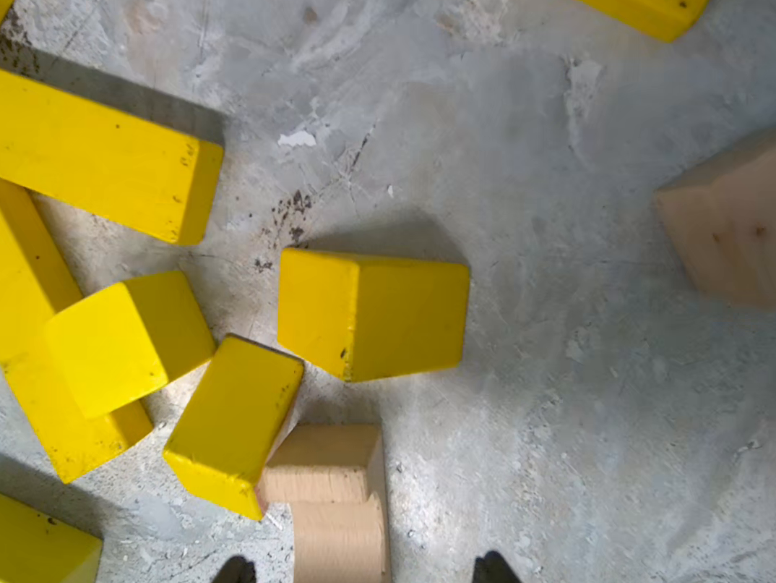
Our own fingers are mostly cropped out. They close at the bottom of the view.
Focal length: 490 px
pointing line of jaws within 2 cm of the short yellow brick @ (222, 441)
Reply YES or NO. NO.
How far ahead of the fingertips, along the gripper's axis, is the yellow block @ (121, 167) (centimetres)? Approximately 8.0 cm.
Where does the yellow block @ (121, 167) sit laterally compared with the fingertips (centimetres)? 6.8 cm to the left.
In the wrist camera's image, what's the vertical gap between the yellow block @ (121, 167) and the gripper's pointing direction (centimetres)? 5.8 cm up.
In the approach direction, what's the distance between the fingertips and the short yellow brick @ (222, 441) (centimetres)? Approximately 4.7 cm.
